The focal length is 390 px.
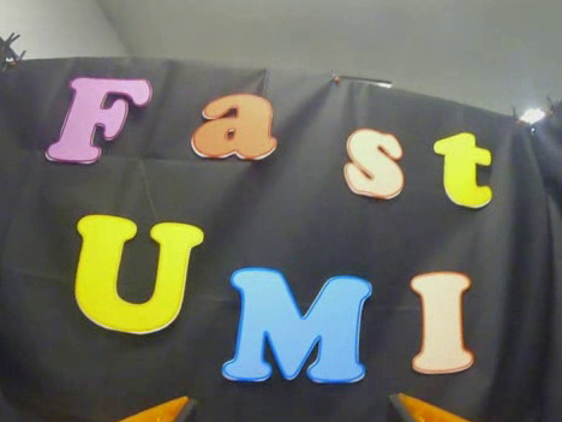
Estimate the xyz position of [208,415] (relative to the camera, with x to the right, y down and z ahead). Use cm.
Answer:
(-17.3, 52.7, 77.3)

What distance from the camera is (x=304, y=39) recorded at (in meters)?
2.46

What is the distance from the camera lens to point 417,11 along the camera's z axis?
80.35 inches

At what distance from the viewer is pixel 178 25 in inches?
98.78

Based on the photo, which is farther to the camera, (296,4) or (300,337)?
(296,4)

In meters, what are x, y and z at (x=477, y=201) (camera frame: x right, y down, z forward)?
(0.624, -0.048, 1.149)

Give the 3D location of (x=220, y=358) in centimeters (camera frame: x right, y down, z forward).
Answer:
(-14.4, 38.7, 84.2)

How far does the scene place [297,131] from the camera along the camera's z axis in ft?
3.90

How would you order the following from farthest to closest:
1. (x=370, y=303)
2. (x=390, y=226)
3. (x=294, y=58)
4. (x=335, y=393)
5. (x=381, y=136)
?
(x=294, y=58) → (x=381, y=136) → (x=390, y=226) → (x=370, y=303) → (x=335, y=393)

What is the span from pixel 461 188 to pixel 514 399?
75.7cm

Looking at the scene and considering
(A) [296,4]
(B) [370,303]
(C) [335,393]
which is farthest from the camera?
(A) [296,4]

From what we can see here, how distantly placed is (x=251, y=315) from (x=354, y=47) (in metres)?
2.25

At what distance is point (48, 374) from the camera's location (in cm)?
74.5

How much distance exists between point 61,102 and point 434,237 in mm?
1253

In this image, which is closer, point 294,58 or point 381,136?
point 381,136

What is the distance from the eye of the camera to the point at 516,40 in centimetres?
197.7

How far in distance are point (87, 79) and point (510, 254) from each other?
1.50 meters

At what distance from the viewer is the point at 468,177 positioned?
46.93 inches

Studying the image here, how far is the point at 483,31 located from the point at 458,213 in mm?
1758

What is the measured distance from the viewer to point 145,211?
3.262ft

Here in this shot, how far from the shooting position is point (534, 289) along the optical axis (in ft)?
3.17

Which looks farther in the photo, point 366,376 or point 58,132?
point 58,132

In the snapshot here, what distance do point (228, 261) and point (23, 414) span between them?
27.95 inches
